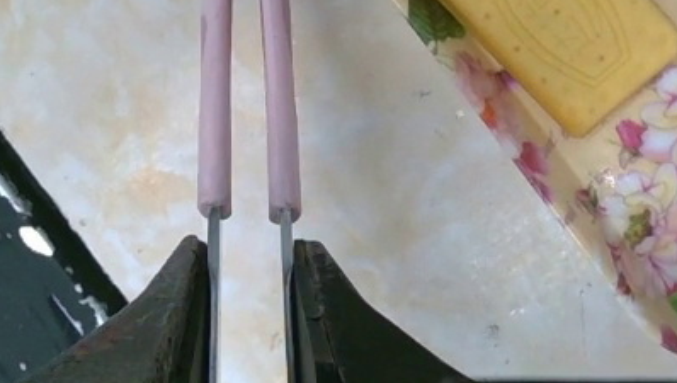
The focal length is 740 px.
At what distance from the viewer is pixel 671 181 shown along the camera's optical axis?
7.75 inches

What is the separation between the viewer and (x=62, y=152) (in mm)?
213

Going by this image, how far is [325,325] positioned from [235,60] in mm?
120

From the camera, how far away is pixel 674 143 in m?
0.194

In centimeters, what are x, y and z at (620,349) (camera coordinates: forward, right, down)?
(21.2, 7.7, 4.3)

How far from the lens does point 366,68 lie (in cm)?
20.0

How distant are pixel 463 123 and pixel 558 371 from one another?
2.99 inches

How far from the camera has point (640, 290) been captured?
7.77 inches

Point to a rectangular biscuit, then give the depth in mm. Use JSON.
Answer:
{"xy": [558, 7], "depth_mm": 180}

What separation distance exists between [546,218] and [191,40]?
109 millimetres

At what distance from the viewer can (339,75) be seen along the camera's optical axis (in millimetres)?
201

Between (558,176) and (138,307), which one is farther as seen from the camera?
(558,176)

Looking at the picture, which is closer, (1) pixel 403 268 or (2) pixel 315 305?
(2) pixel 315 305

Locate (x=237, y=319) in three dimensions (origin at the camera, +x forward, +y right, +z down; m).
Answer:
(0.220, -0.031, 0.038)

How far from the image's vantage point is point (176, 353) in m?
0.089

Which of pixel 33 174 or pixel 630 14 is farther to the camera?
pixel 33 174

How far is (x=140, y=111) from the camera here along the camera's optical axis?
208mm

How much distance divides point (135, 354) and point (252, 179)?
0.125 meters
